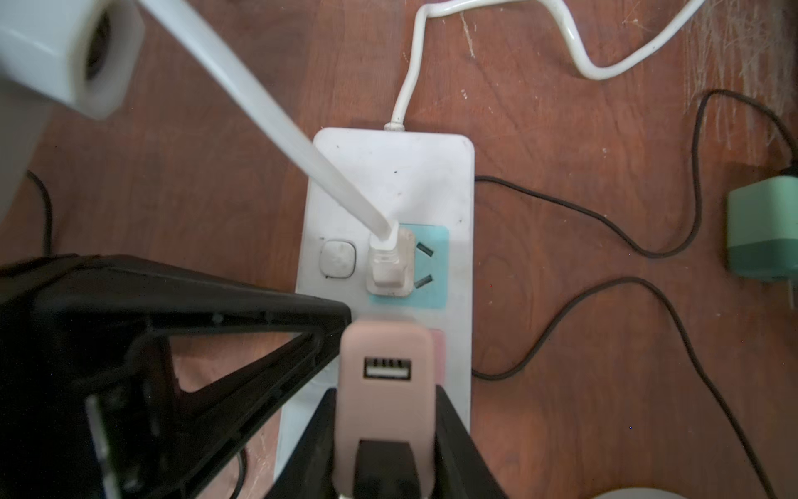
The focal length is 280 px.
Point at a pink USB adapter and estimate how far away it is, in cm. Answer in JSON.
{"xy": [386, 367], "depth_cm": 7.1}
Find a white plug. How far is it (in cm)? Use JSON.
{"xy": [388, 263], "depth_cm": 10.3}
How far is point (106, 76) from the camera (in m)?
0.063
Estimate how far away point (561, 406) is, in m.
0.142
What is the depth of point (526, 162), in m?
0.164
